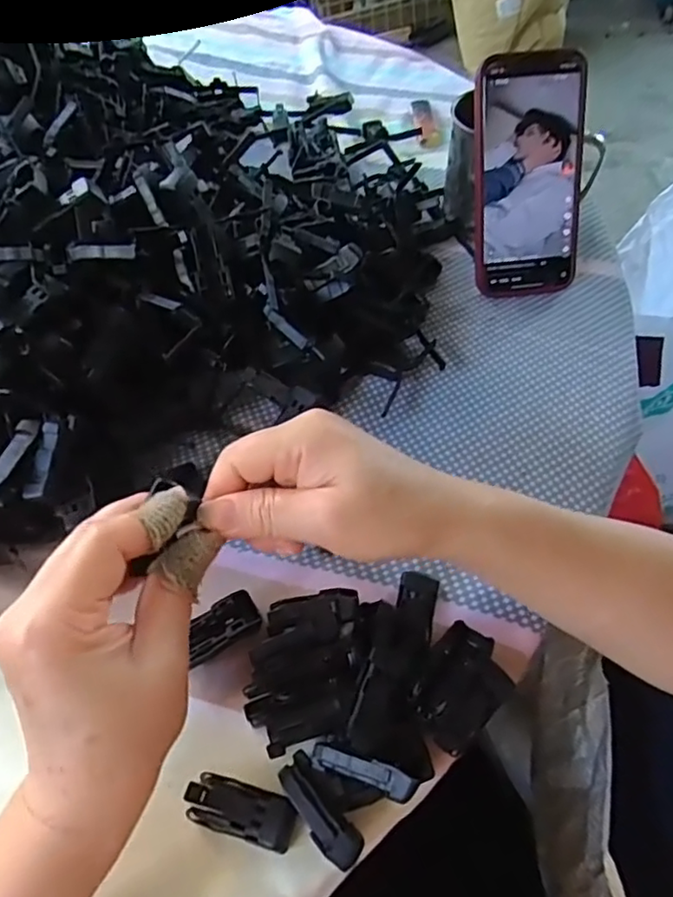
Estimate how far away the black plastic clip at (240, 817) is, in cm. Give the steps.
Edges: (185, 791), (294, 829)
Real size across the line of sight ≈ 5.0 cm
Size in pixels = √((294 - 185)² + (829 - 791)²) = 115 px
Focal length ≈ 620 px
Depth = focal length · real size / size in pixels = 620 · 5.0 / 115 = 27.0 cm
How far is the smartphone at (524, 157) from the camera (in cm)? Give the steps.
Edges: (529, 51), (529, 295)
Real size across the line of sight ≈ 17.6 cm
Size in pixels = 295 - 51 = 244 px
Depth = focal length · real size / size in pixels = 620 · 17.6 / 244 = 44.7 cm
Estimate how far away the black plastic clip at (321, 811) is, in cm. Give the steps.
Edges: (289, 765), (354, 865)
Real size across the line of sight ≈ 5.1 cm
Size in pixels = √((354 - 289)² + (865 - 765)²) = 119 px
Depth = focal length · real size / size in pixels = 620 · 5.1 / 119 = 26.6 cm
